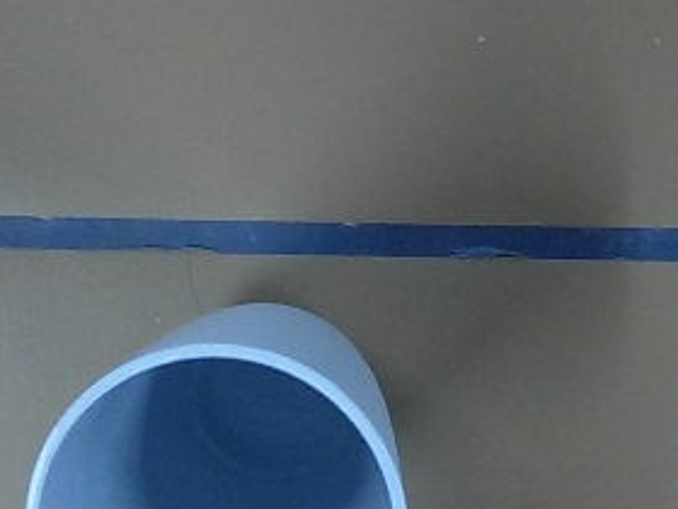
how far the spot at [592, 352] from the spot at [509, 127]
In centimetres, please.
7.1

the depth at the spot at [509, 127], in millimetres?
323

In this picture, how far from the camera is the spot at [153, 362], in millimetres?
229

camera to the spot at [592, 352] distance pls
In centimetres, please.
33.1

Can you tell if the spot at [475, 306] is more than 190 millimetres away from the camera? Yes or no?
yes

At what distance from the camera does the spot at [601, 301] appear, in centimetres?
32.9

